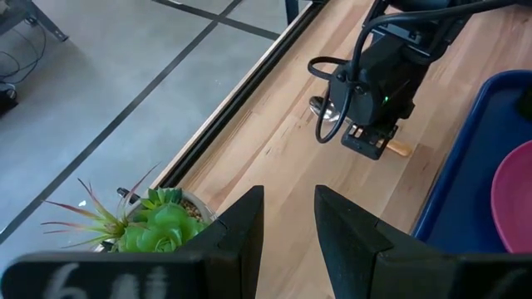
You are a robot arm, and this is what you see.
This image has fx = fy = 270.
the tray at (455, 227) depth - 0.37 metres.
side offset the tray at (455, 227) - Right by 0.25 metres.
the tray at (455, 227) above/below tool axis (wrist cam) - Down by 0.17 metres.
